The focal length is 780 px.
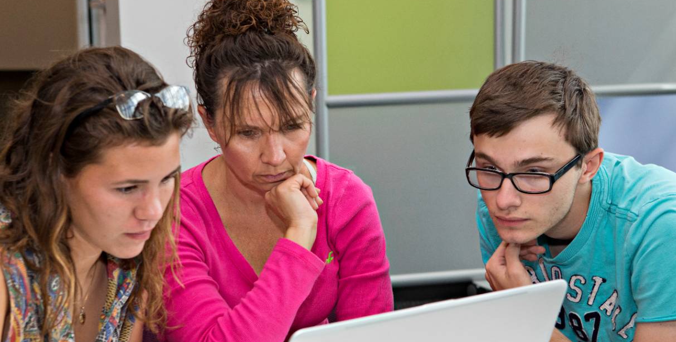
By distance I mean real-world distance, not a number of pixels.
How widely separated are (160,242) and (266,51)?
411 mm

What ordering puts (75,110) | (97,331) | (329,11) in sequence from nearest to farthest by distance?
(75,110) < (97,331) < (329,11)

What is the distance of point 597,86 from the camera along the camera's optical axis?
3145 mm

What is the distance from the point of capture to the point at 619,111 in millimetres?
3184

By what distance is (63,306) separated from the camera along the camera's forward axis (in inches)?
45.4

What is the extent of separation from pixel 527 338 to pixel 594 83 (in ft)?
7.91

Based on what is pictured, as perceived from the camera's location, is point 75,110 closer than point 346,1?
Yes

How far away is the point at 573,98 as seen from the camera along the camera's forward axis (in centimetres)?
137

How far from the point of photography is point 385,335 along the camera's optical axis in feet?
2.73

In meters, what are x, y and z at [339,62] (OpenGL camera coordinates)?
(0.01, 0.41, -2.96)

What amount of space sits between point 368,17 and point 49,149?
1.99 meters

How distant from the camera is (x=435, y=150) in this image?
309 cm

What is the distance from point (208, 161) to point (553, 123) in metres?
0.70

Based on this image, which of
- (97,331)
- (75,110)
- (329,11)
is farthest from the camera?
(329,11)

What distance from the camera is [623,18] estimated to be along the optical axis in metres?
3.11

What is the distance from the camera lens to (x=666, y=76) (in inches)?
126

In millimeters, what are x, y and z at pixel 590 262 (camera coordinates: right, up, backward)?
(442, -160, -1368)

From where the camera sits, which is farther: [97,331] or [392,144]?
[392,144]

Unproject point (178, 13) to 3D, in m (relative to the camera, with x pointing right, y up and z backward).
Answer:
(-0.59, 0.58, -2.88)

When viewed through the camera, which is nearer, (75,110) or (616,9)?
(75,110)

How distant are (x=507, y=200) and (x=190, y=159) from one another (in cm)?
186

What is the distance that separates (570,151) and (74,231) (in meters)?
0.82

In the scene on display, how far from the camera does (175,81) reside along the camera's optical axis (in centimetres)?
293
